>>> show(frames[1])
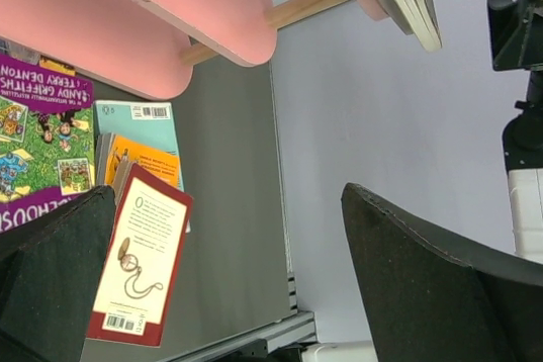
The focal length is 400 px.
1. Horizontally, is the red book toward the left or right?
Left.
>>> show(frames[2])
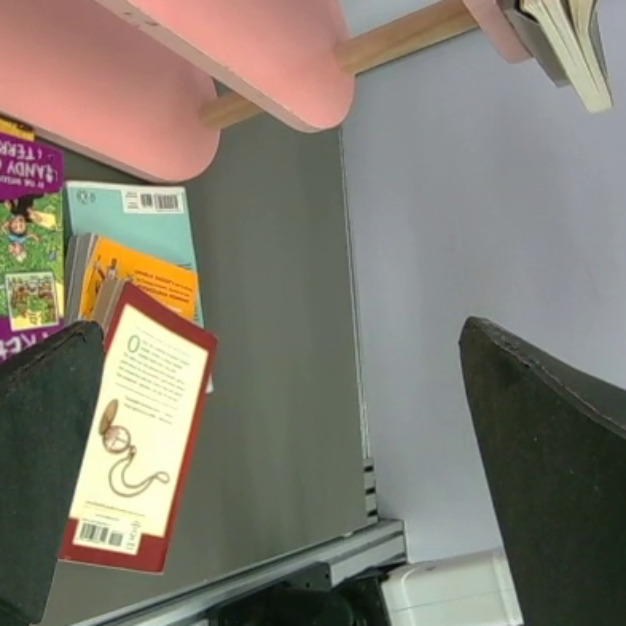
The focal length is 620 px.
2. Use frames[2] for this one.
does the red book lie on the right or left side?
Left.
